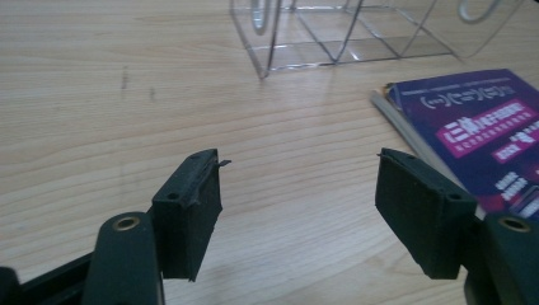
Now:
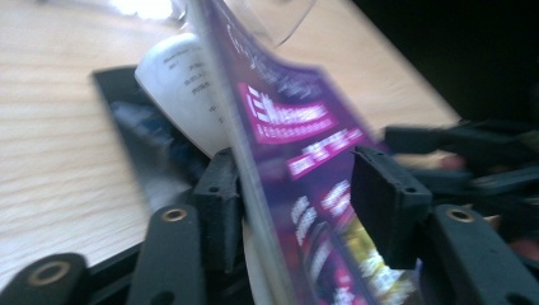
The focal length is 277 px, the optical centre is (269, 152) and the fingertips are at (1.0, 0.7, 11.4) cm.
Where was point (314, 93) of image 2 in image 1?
[507, 94]
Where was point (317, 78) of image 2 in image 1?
[507, 78]
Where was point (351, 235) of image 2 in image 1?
out of view
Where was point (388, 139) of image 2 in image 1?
out of view
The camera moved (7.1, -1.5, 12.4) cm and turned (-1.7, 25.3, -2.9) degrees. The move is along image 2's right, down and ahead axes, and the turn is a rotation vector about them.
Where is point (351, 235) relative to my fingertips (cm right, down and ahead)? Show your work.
In image 1: out of view, so can't triangulate
Estimated depth ≈ 14.4 cm
Right of the camera = (x - centre x) · depth / focal length = (351 - 269) · 14.4 / 277 = 4.3 cm
Down from the camera = (y - centre y) · depth / focal length = (235 - 152) · 14.4 / 277 = 4.3 cm
From the fingertips = (right, down, depth) - fingertips = (4.3, 4.3, 14.4) - (1.0, 0.7, 11.4) = (3.3, 3.6, 3.0) cm
Would the fingertips close on that exact spot? no
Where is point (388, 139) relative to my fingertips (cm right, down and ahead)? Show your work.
In image 1: out of view, so can't triangulate
Estimated depth ≈ 22.3 cm
Right of the camera = (x - centre x) · depth / focal length = (388 - 269) · 22.3 / 277 = 9.6 cm
Down from the camera = (y - centre y) · depth / focal length = (139 - 152) · 22.3 / 277 = -1.0 cm
From the fingertips = (right, down, depth) - fingertips = (9.6, -1.0, 22.3) - (1.0, 0.7, 11.4) = (8.6, -1.7, 10.9) cm
Would the fingertips close on that exact spot? no
